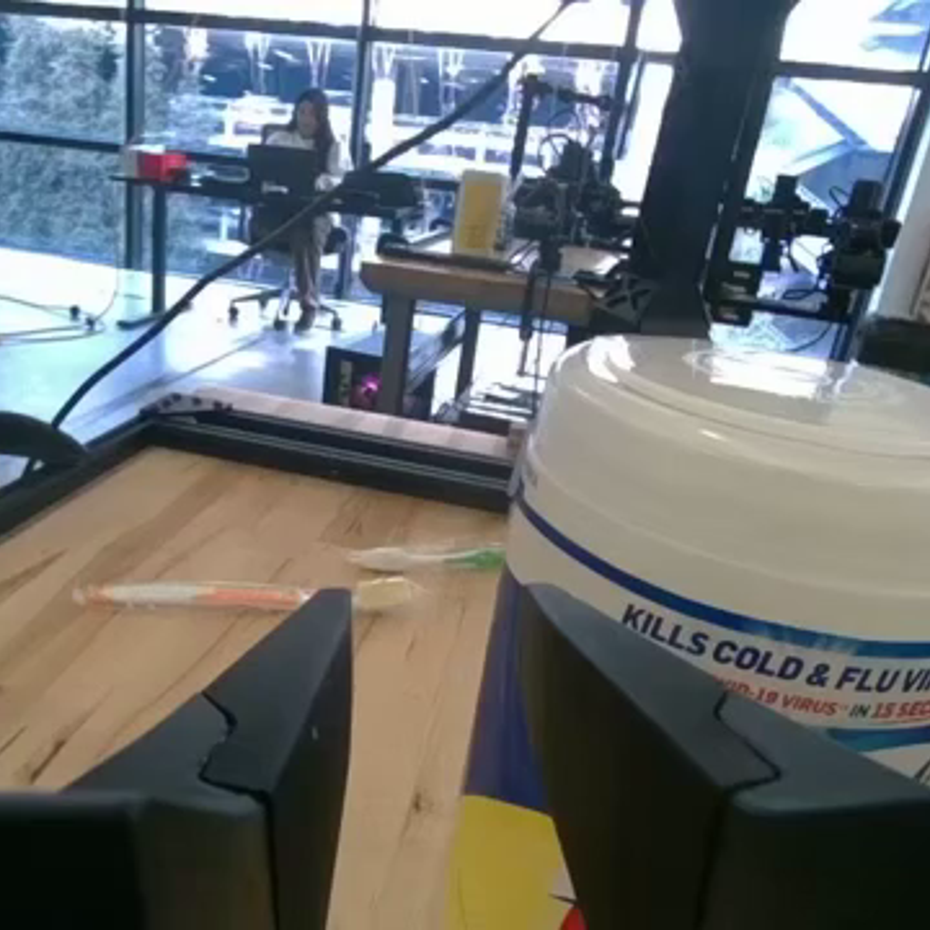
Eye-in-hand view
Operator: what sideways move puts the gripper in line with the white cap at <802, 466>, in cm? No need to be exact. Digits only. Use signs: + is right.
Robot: 6
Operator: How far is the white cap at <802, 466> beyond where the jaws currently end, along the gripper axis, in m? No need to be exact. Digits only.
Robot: 0.04
